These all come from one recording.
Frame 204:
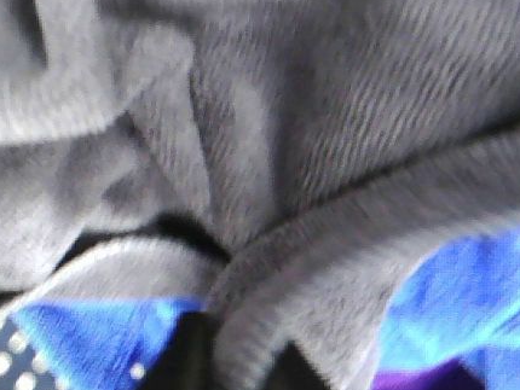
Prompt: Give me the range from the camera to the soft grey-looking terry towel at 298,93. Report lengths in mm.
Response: 108 millimeters

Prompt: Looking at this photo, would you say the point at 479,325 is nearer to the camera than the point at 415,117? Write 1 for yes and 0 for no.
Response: 0

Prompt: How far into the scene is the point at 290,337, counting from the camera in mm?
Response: 104 millimeters

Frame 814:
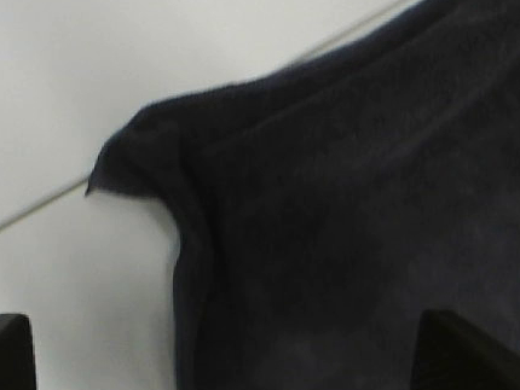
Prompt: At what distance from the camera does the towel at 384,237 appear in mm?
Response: 271 millimeters

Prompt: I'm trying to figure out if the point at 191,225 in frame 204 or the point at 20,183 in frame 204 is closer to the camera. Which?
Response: The point at 20,183 in frame 204

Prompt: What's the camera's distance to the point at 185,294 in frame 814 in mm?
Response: 259 millimeters

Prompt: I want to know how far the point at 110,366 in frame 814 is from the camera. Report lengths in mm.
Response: 250 millimeters

